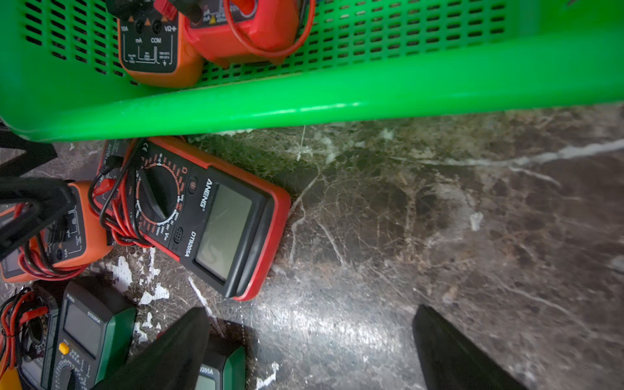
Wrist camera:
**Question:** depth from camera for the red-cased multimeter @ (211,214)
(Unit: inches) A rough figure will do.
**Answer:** The depth is 7 inches.

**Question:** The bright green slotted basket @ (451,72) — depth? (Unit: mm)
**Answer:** The camera is 60 millimetres from the bright green slotted basket @ (451,72).

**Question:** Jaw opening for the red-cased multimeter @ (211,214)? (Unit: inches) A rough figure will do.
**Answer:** Around 3 inches, I'd say.

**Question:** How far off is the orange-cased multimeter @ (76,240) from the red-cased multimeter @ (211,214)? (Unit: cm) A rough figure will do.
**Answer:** 16 centimetres

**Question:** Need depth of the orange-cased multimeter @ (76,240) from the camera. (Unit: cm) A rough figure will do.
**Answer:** Its depth is about 21 centimetres.

